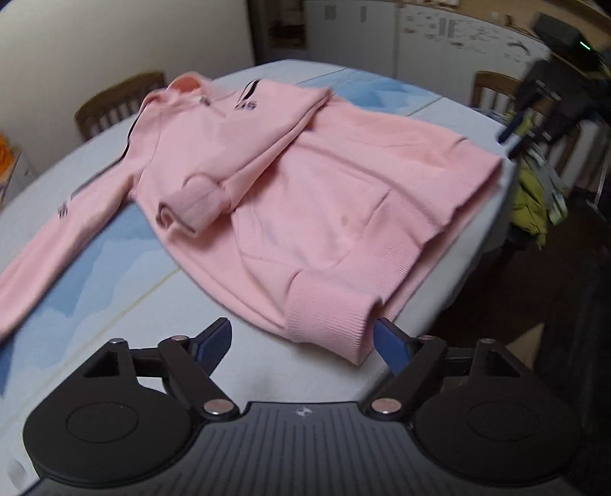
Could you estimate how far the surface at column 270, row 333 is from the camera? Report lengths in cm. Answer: Approximately 21.9 cm
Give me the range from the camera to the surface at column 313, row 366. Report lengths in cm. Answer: Approximately 20.1 cm
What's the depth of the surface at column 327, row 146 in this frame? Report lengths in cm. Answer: Approximately 33.5 cm
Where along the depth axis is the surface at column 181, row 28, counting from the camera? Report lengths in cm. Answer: Approximately 94.9 cm
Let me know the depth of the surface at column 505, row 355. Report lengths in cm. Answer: Approximately 7.4 cm
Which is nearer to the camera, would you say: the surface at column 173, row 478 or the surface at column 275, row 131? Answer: The surface at column 173, row 478
